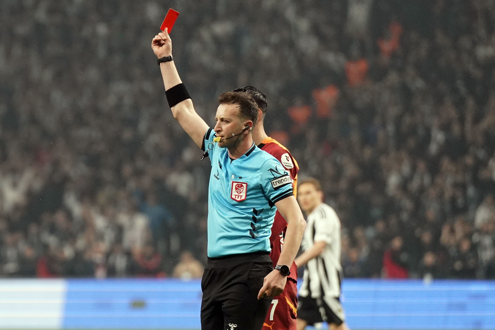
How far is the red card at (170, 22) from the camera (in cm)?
1280.0
